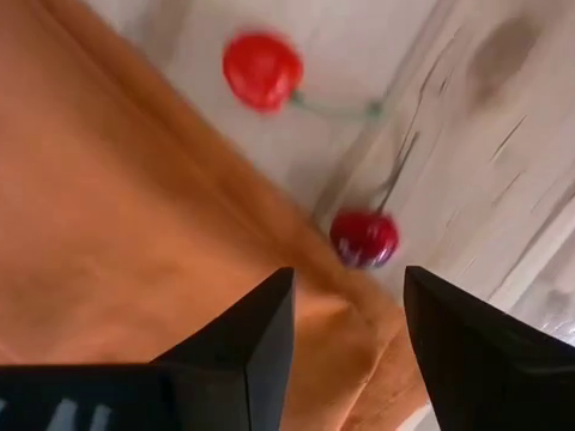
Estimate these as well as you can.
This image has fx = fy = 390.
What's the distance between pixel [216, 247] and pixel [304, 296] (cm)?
Roughly 3.6 centimeters in a straight line.
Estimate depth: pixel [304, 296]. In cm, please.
It's roughly 13.9 centimeters from the lens.
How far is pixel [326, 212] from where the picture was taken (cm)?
Somewhere near 14.6 centimeters.
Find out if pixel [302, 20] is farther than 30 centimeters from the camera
No
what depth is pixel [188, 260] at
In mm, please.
The depth is 136 millimeters.
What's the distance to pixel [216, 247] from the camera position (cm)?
Pixel [216, 247] sits about 13.3 centimeters away.
